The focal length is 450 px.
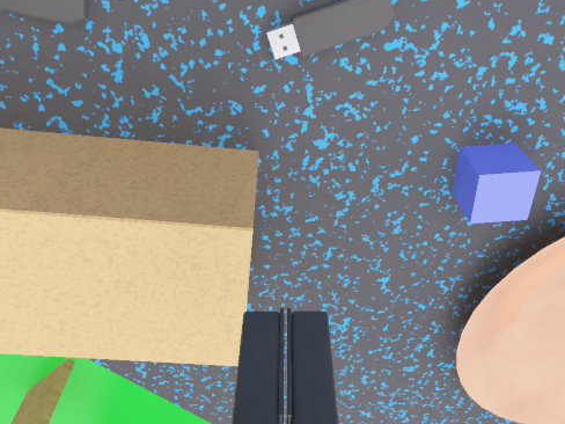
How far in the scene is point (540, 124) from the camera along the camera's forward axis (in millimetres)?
225

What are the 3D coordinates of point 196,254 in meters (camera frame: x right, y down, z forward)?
(-0.035, 0.017, 0.185)

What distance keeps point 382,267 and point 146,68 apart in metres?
0.174

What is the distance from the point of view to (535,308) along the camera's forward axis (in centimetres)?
29.6

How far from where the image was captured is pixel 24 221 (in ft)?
0.573

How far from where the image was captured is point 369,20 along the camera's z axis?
188 mm

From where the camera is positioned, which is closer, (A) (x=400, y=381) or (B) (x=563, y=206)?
(B) (x=563, y=206)

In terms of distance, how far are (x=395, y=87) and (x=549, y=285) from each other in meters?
0.171

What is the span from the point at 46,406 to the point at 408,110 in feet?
5.621

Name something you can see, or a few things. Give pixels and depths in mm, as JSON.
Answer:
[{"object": "plug", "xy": [44, 2], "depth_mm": 182}, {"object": "block", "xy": [494, 183], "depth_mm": 212}, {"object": "box", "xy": [119, 247], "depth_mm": 182}, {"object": "USB stick", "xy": [332, 23], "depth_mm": 189}]

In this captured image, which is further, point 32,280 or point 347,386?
point 347,386

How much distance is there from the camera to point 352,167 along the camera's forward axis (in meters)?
0.238

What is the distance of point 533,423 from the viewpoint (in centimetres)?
33.8

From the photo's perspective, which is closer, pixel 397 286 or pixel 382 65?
pixel 382 65

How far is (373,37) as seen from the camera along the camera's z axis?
0.200 metres

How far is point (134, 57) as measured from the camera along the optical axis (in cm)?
20.5

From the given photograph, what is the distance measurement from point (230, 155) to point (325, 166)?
50 millimetres

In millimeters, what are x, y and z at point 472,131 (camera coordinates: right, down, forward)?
(96, -41, 227)
